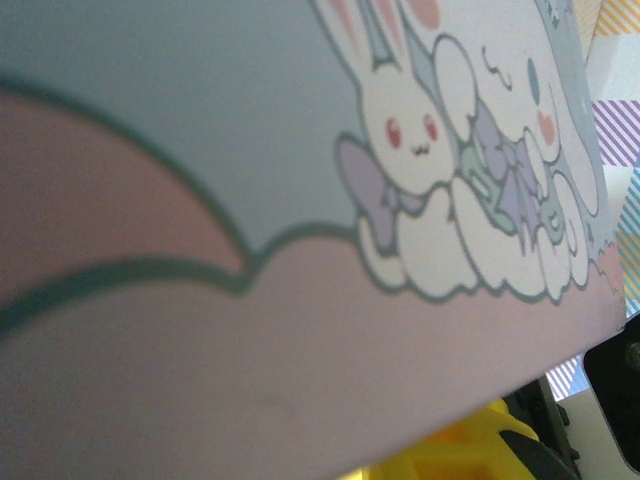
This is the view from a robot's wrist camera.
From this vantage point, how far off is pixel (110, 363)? approx. 35 mm
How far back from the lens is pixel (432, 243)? approx. 62 mm
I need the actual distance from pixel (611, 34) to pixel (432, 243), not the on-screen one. approx. 683 mm
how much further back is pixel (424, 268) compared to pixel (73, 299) approx. 25 mm
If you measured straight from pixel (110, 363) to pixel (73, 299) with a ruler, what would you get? approx. 7 mm
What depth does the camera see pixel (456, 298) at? approx. 64 mm
